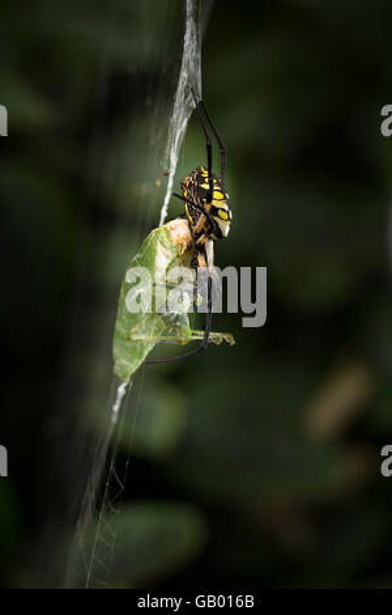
Looking through the camera, the spider at x=205, y=213 is about 23.1 cm away.
The estimated depth of the surface at x=102, y=491 from the camera is 30.5 cm.
From where the picture was taken, the surface at x=124, y=318 is about 24.5 cm away.
From the viewpoint of this photo, the surface at x=137, y=318 is 24.2 cm away.
The distance between the lens and the surface at x=137, y=353 is 24.8 cm.
